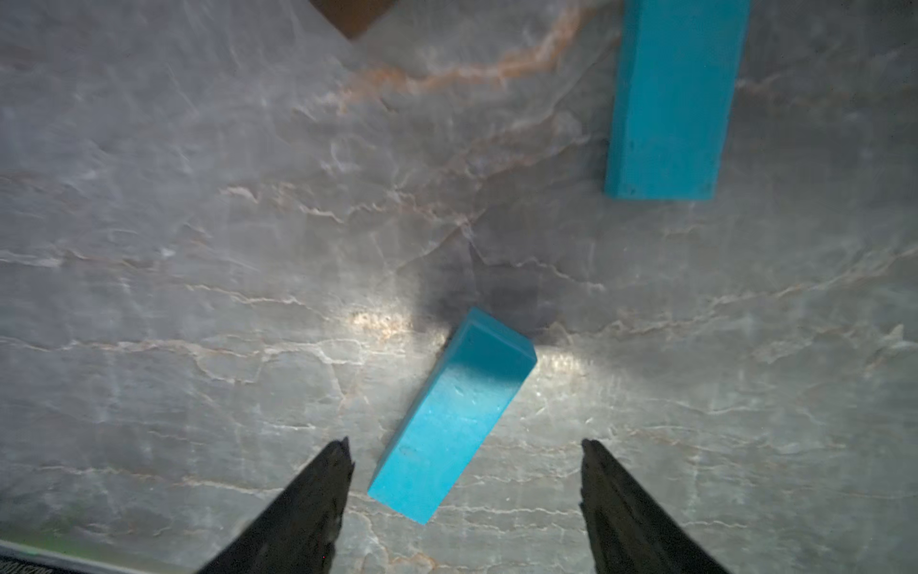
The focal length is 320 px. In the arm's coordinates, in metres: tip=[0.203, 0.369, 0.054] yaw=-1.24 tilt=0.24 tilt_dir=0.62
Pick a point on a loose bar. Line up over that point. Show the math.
Loose bar: pixel (450, 398)
Spot straight below the gripper: (466, 408)
Error right in the image ≈ -0.006 m
Error up in the image ≈ 0.004 m
Image right, in the arm's axes = (cos(yaw), sin(yaw)) = (cos(-1.24), sin(-1.24)) = (0.325, -0.946)
Image up, in the arm's axes = (-sin(yaw), cos(yaw)) = (0.946, 0.325)
Move = error right × image right + error up × image up = -0.006 × (0.325, -0.946) + 0.004 × (0.946, 0.325) = (0.002, 0.007) m
Target = tip + move = (0.203, 0.369) + (0.002, 0.007) = (0.205, 0.376) m
Length of the move = √(0.002² + 0.007²) = 0.007 m
Already lined up (within 0.02 m)? 0.007 < 0.02, so yes
